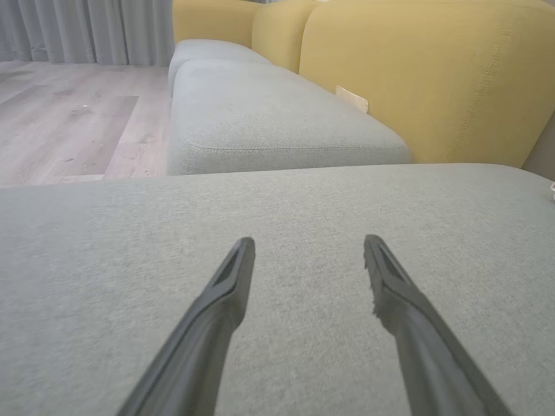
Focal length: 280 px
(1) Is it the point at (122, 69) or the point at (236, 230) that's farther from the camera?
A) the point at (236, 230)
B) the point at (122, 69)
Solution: B
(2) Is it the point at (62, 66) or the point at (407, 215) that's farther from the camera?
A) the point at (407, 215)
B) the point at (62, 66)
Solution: B
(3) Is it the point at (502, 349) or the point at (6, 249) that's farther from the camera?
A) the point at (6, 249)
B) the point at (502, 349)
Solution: A
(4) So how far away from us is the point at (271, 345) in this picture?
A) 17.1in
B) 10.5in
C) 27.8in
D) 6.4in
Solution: D
